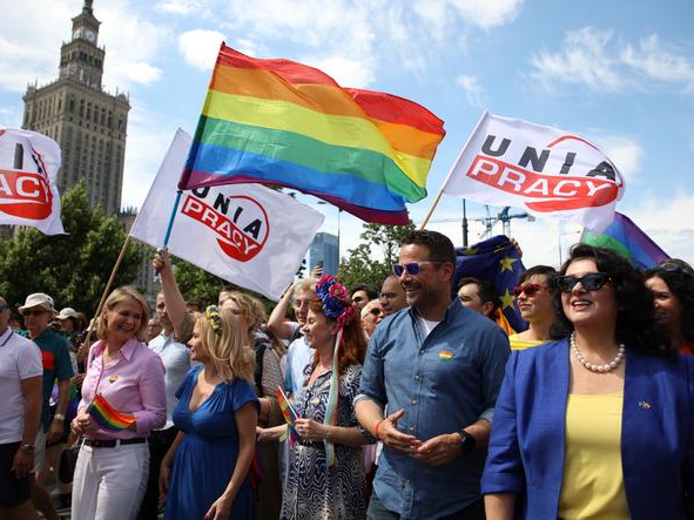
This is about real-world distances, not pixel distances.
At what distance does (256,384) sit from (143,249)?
35.2 metres

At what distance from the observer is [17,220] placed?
6.96 meters

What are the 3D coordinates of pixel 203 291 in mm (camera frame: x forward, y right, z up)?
(30300, -7279, -1611)

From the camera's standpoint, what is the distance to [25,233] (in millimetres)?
33251

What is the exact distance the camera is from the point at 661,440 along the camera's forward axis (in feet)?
6.92

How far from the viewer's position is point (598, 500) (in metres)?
2.16

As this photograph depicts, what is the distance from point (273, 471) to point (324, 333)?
4.97 feet

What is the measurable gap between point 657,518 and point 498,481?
572mm

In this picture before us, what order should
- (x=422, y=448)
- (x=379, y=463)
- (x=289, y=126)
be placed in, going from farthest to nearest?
(x=289, y=126) > (x=379, y=463) > (x=422, y=448)

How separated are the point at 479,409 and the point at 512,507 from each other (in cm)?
65

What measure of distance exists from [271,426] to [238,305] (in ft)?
3.38

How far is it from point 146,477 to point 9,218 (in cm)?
410

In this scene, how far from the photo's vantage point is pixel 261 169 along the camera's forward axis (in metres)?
5.43

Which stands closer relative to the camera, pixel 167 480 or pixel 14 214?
pixel 167 480

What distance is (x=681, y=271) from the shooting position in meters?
3.65

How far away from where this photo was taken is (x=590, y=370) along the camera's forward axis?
2371 mm

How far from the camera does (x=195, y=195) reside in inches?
260

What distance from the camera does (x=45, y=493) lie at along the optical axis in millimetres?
5779

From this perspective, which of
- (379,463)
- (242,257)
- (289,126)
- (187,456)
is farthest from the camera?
(242,257)

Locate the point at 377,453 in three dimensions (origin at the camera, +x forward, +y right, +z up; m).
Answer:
(4.59, 0.24, -1.50)

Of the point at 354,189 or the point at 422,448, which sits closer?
the point at 422,448

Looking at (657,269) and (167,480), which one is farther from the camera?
(167,480)

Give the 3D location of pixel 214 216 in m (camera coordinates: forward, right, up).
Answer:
(6.68, -1.49, 0.49)
